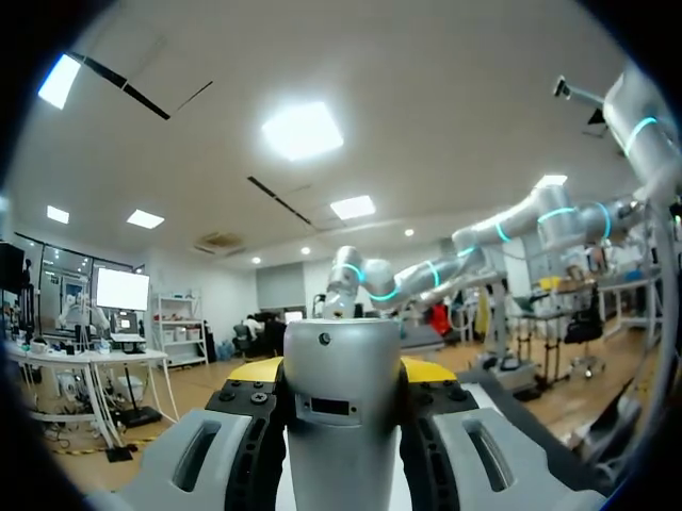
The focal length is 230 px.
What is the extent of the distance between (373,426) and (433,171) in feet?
10.140

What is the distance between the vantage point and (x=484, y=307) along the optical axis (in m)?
3.844

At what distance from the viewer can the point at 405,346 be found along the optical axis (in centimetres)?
154.4

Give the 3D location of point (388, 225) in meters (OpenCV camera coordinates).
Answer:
(0.791, -0.711, 4.141)

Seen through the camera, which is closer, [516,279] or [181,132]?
[181,132]

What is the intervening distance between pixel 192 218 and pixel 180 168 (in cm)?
130.6

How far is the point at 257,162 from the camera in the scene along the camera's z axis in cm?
213.7

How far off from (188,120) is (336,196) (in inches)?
87.33

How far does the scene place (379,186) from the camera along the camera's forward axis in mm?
2967

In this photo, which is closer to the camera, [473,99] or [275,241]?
[473,99]

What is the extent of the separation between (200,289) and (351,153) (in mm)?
4374

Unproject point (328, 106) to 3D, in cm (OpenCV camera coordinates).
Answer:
(-14.8, -132.9, 158.4)

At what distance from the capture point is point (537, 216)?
456 millimetres

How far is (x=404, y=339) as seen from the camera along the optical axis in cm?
187.5

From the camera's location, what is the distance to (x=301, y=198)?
9.991ft

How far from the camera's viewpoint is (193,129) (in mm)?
1428

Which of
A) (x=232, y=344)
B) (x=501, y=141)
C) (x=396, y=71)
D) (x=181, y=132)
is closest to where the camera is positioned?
(x=396, y=71)

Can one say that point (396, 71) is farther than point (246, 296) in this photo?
No

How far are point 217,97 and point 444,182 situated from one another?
297.4 cm

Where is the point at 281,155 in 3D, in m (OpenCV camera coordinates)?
(-0.677, -1.131, 2.124)

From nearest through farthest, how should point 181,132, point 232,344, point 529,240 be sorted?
point 181,132 < point 529,240 < point 232,344

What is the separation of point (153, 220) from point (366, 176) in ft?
11.225

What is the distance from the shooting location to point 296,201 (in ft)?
10.250
